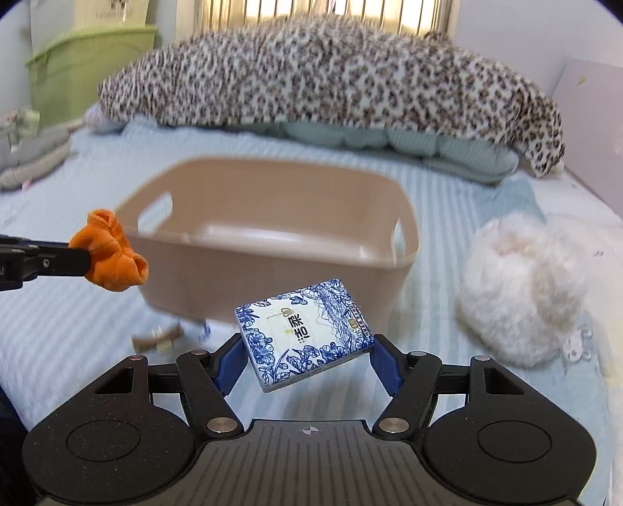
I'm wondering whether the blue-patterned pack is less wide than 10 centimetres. yes
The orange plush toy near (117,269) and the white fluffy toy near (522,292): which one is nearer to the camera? the orange plush toy
